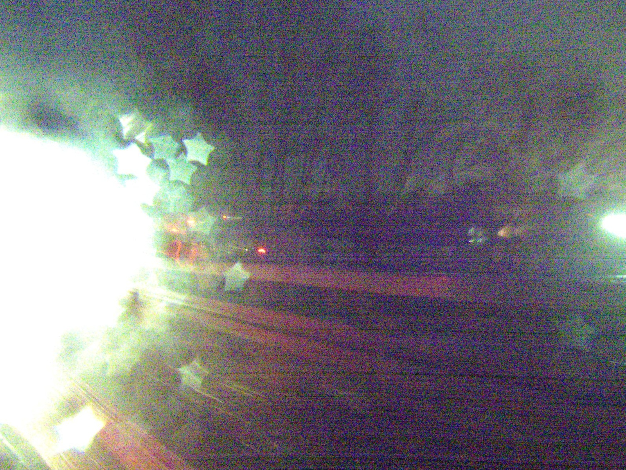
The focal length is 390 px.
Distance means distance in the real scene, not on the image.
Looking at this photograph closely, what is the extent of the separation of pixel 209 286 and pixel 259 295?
3.42 m

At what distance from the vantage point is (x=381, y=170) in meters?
16.9

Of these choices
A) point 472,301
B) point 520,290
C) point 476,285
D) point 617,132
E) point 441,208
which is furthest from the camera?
point 476,285

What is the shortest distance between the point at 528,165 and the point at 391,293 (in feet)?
44.2

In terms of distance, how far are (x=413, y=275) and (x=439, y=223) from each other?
22.8 metres

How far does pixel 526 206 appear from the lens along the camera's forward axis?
13983 mm

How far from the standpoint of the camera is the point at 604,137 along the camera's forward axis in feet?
43.5

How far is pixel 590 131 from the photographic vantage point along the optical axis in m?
12.4

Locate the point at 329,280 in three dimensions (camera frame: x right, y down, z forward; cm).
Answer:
(151, 405, 3567)

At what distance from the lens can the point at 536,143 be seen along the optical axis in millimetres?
14047

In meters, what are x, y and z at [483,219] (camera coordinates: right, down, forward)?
(11.40, -1.00, 26.05)

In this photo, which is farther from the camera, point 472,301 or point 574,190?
point 472,301

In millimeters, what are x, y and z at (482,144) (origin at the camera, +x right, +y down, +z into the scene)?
(6066, -3138, 13984)

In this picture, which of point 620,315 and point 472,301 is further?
point 472,301

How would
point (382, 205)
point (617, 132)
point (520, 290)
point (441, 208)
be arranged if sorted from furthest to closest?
point (520, 290)
point (441, 208)
point (382, 205)
point (617, 132)

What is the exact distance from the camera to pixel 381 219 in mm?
16975

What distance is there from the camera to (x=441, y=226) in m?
21.9

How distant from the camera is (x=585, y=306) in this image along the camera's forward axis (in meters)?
23.0

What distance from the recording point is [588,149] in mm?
13379

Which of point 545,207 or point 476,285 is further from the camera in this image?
point 476,285

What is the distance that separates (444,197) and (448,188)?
3716mm

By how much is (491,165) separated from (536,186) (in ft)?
5.94

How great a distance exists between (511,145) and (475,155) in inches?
81.6
